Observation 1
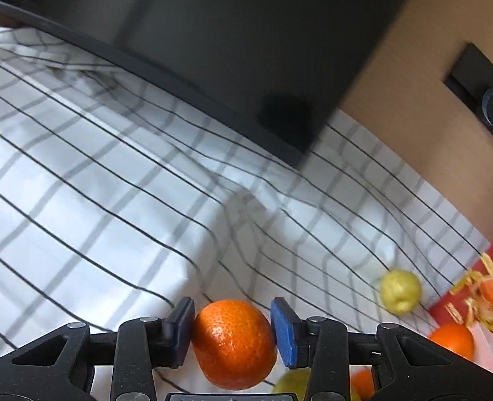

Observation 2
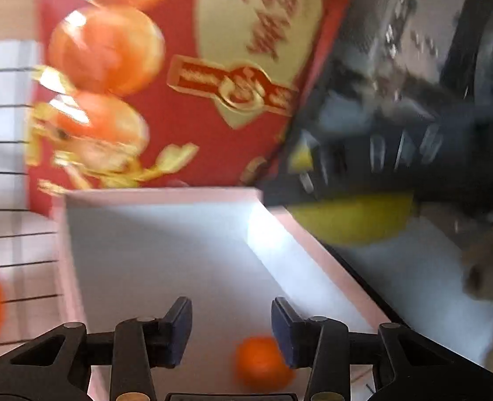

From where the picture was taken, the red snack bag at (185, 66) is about 233mm away.
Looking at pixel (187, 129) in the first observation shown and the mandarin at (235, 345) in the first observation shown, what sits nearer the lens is the mandarin at (235, 345) in the first observation shown.
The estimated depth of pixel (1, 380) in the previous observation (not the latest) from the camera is 50mm.
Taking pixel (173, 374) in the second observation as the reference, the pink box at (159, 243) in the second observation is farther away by 91mm.
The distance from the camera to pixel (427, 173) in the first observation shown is 472mm.
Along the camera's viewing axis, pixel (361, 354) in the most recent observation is 87mm out.
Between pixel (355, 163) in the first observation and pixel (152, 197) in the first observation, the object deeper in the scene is pixel (355, 163) in the first observation.
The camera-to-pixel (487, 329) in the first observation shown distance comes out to 402mm.
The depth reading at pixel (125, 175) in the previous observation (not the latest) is 261mm.
